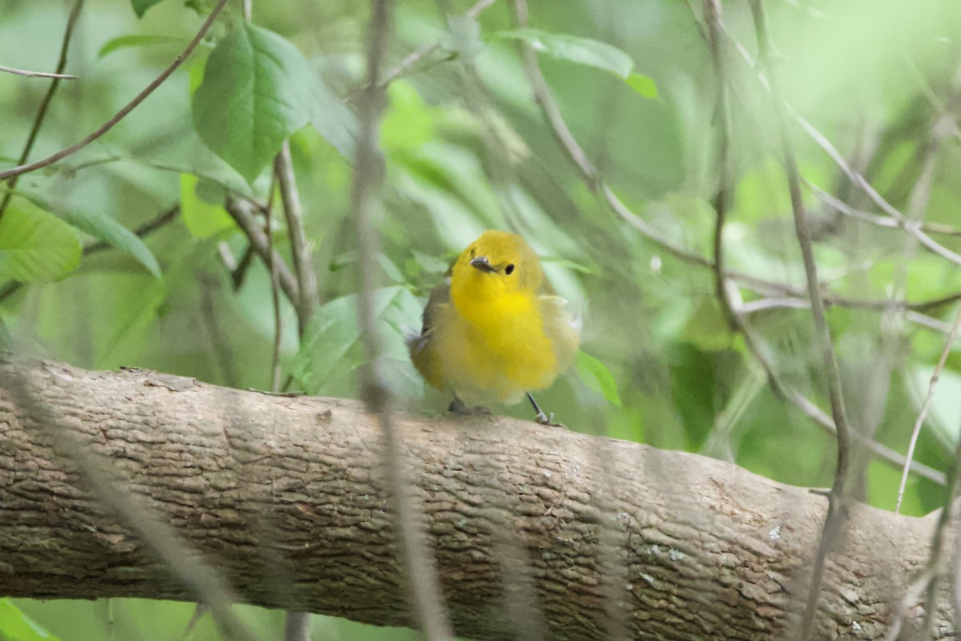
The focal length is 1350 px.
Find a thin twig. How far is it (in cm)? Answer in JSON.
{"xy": [273, 285], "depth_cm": 64.7}
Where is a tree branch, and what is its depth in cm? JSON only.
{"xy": [297, 239], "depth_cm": 64.3}
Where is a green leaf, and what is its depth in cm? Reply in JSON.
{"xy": [253, 98], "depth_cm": 52.2}
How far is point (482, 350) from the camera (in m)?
0.61
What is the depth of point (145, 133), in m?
0.69
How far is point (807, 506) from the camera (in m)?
0.55
